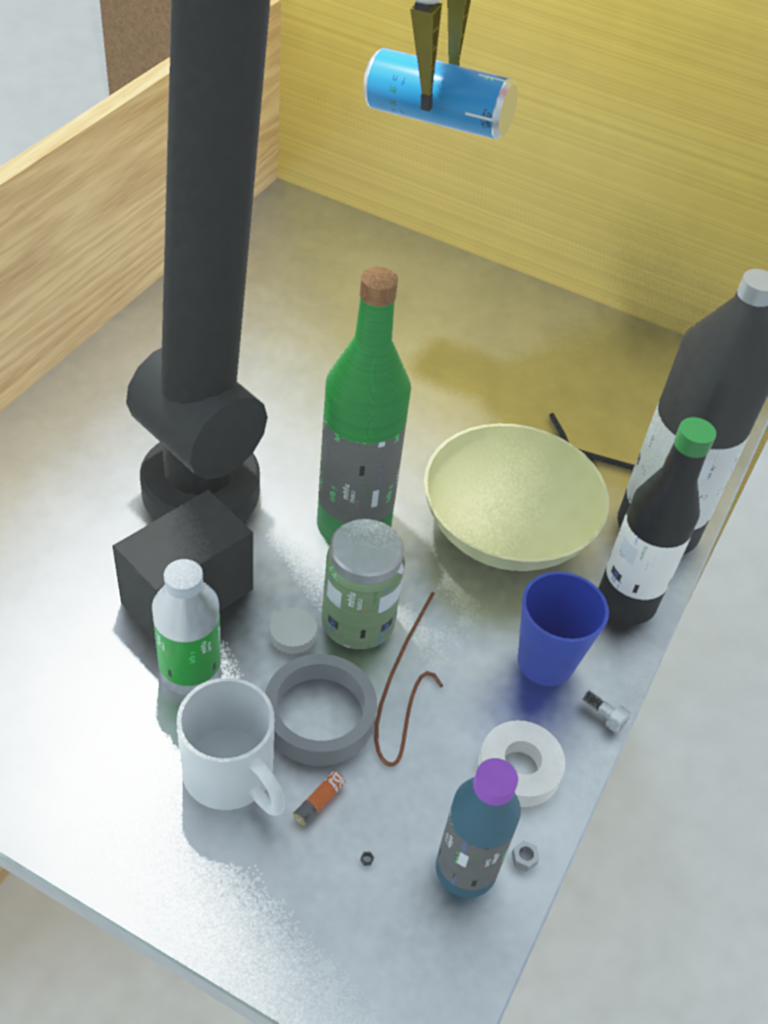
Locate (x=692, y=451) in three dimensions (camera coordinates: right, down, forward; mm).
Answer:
(253, -50, 911)

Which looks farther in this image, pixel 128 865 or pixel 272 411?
pixel 272 411

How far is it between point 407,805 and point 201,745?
180 millimetres

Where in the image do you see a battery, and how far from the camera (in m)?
[319,798], 0.903 m

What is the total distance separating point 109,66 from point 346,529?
229.9 cm

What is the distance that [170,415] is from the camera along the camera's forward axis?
3.282 ft

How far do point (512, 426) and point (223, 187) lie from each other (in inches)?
16.67

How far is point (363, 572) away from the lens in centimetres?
93.6

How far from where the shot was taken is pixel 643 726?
1.95 meters

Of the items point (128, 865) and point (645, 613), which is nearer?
point (128, 865)

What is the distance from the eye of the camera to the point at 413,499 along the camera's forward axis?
114.8 cm

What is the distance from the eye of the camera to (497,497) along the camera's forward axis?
1.15 m

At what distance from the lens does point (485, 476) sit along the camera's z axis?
3.802ft

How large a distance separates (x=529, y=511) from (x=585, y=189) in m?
0.42

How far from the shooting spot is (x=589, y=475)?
3.683 ft

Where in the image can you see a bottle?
(712,392)

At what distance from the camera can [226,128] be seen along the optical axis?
0.81 meters

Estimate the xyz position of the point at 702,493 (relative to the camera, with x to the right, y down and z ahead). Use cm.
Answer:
(30.2, -1.8, 105.6)

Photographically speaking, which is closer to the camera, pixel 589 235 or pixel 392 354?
pixel 392 354
